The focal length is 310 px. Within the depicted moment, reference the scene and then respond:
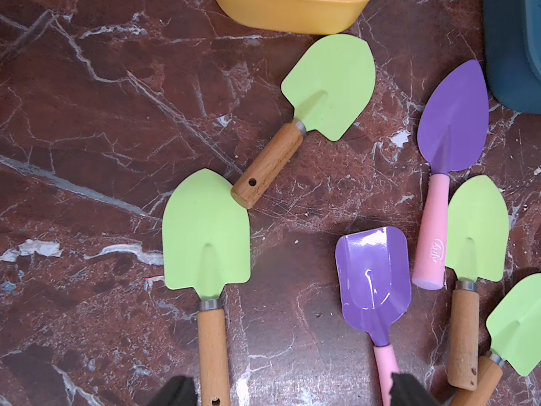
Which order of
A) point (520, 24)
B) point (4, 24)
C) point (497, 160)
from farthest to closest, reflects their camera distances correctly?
point (497, 160) > point (4, 24) > point (520, 24)

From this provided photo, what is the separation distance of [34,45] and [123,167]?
122mm

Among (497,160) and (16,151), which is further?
(497,160)

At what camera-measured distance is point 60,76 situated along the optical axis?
28.4 cm

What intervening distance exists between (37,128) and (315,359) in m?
0.307

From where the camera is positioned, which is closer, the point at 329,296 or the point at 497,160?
the point at 329,296

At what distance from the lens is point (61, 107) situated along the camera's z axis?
0.924 ft

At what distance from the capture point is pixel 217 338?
251 millimetres

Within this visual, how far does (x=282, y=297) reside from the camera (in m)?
0.282

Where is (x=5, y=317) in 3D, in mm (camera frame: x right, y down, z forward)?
(-214, 87, 263)

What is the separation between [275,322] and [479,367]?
7.79 inches

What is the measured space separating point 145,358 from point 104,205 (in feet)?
0.419

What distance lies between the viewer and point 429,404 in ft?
0.239

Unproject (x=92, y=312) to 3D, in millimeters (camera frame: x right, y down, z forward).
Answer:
(-149, 87, 268)

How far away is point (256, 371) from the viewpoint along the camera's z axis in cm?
27.3

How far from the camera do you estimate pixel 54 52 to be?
0.286m

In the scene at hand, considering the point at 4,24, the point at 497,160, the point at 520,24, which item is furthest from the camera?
the point at 497,160

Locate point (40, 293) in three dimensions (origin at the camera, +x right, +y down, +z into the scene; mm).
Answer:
(-189, 71, 267)

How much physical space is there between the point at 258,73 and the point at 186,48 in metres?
0.068

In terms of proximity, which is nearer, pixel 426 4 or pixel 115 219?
pixel 115 219

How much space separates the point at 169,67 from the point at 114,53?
4.7cm

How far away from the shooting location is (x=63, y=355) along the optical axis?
263mm

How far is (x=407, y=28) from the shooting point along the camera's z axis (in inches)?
12.41
